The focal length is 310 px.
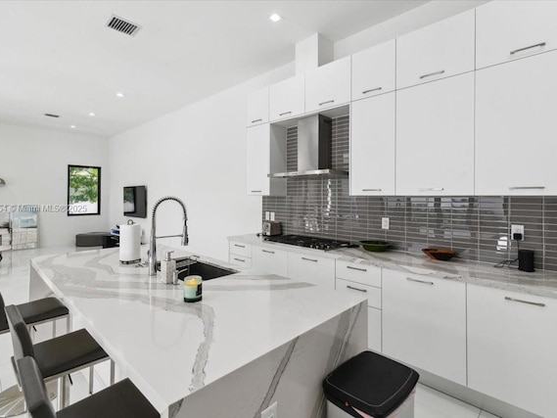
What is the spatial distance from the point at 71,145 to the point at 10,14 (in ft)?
20.8

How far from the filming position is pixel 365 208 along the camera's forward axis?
321 cm

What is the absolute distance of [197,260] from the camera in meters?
2.42

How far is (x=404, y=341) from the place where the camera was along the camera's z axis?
236 centimetres

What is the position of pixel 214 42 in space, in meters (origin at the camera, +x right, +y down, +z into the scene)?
(-0.72, -1.89, 3.48)

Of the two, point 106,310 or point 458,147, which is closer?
point 106,310

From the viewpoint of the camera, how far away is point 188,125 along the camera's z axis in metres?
5.77

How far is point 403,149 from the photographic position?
2573 millimetres

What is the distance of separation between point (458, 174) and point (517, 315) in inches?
39.2

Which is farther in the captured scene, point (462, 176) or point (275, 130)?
point (275, 130)

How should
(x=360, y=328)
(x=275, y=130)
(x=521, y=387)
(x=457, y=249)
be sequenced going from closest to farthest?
(x=360, y=328) < (x=521, y=387) < (x=457, y=249) < (x=275, y=130)

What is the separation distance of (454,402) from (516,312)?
2.72ft

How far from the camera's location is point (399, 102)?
2578mm

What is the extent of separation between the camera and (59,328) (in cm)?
271

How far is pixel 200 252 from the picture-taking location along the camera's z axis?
5329 mm

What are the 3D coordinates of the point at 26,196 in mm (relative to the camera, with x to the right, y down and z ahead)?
(-6411, -325, 7755)

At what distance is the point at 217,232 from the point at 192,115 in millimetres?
2313

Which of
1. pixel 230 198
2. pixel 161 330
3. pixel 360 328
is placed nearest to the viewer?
pixel 161 330

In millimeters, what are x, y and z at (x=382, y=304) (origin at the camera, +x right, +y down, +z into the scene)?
(827, 765, 2461)

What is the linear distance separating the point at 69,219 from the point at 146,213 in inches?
121

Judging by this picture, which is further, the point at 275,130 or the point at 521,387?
the point at 275,130

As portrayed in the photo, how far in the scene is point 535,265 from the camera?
2.23 metres

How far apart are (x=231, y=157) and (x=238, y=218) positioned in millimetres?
959
